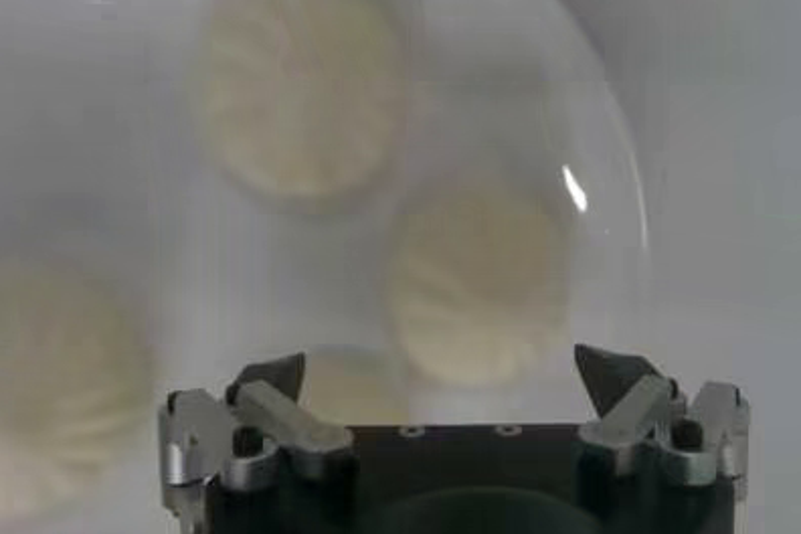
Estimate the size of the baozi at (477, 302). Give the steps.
Actual size ≈ 8.6 cm
Opposite edges: (477, 181), (477, 383)
Size in the image = 383 − 181 = 202 px
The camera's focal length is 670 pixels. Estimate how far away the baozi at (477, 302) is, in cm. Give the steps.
Depth = focal length × actual size / size in the image = 670 × 8.6 / 202 = 28.5 cm
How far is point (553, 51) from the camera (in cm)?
27.8
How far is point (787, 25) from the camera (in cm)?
33.2
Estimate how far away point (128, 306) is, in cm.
24.1
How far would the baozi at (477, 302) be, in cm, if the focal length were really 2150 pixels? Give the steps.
Depth = focal length × actual size / size in the image = 2150 × 8.6 / 202 = 91.5 cm
